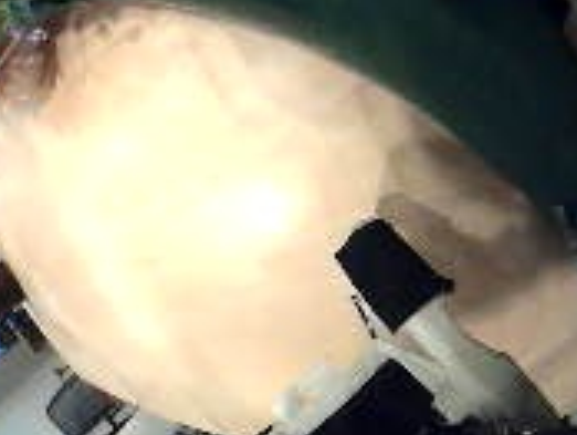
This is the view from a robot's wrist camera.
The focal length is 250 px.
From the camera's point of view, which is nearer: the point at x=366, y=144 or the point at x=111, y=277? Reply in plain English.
The point at x=366, y=144 is nearer.
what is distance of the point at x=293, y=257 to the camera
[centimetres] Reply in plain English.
It's roughly 10.4cm from the lens.
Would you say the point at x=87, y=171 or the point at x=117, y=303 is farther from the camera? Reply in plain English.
The point at x=117, y=303 is further away.
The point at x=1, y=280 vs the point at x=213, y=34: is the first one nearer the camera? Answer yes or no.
No
